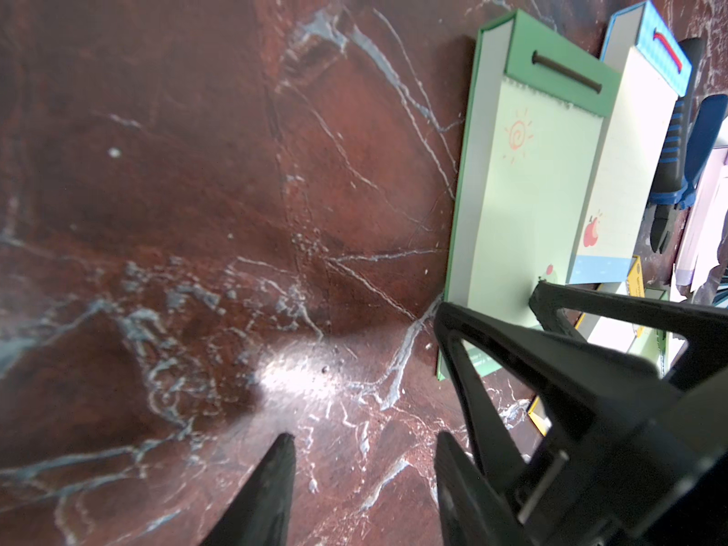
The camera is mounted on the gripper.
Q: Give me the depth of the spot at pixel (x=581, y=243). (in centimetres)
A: It's roughly 18.4 centimetres from the lens.
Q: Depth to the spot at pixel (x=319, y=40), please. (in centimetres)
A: I'd estimate 9.0 centimetres.
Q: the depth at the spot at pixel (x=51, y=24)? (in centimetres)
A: The camera is 6.1 centimetres from the spot at pixel (x=51, y=24).
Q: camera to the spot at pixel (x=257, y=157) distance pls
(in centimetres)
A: Roughly 8.8 centimetres.
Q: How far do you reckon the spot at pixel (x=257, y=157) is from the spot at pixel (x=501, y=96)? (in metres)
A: ~0.093 metres
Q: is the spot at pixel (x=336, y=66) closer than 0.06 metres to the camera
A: No
